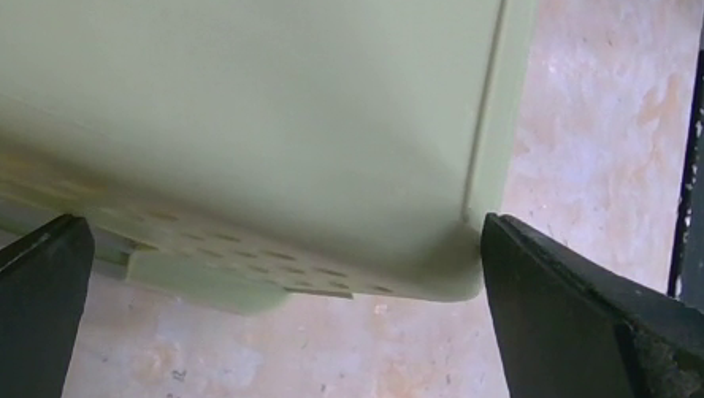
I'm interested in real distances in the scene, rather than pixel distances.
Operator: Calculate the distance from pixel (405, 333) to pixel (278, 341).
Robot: 5.6 centimeters.
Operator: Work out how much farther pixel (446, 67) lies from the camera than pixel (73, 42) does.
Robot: 5.2 centimeters.
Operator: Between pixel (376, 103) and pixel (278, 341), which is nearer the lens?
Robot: Pixel (376, 103).
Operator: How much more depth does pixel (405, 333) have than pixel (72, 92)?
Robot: 16.8 centimeters.
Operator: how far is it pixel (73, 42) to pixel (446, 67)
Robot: 7.8 centimeters.
